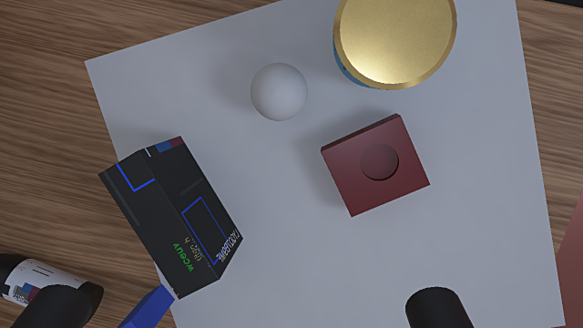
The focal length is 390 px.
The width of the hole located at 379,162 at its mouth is 0.033 meters.
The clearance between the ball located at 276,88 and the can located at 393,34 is 0.030 meters.
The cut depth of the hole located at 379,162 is 0.007 meters.
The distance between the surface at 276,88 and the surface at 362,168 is 0.105 meters.
